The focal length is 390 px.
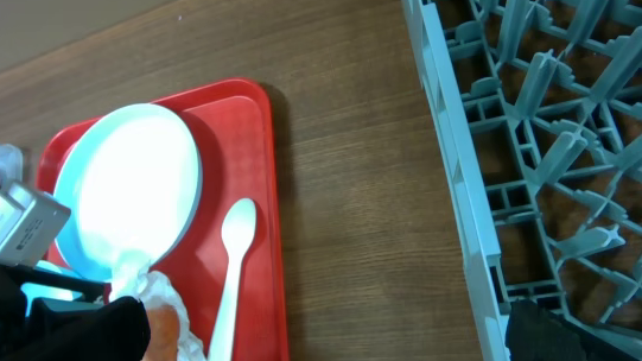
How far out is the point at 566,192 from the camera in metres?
0.262

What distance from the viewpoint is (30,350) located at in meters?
0.065

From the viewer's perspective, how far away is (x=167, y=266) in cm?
36.7

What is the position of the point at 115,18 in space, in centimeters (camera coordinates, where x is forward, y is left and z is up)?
(48.5, 26.1, 20.6)

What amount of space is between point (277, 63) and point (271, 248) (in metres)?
0.188

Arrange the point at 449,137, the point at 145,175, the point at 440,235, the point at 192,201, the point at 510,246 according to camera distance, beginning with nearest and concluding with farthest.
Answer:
the point at 449,137
the point at 510,246
the point at 440,235
the point at 192,201
the point at 145,175

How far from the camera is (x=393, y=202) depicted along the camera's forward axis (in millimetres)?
317

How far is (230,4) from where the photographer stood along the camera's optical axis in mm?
437

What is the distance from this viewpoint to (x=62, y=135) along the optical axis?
0.448 meters

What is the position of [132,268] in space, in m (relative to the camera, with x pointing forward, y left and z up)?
(0.335, 0.164, -0.077)

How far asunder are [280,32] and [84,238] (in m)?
0.301

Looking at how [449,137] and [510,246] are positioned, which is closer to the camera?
[449,137]

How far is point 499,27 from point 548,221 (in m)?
0.165

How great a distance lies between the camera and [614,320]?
24.7 centimetres

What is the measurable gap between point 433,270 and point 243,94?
0.244 m

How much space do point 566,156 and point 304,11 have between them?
29.1 centimetres

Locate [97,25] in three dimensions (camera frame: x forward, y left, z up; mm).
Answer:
(492, 287, 200)

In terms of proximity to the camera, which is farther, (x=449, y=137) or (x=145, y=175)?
(x=145, y=175)

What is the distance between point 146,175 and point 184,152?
5.2cm

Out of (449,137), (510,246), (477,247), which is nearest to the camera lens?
(477,247)

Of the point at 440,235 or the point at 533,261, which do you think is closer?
the point at 533,261

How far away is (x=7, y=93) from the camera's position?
0.528 meters

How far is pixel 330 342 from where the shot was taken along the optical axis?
11.94 inches
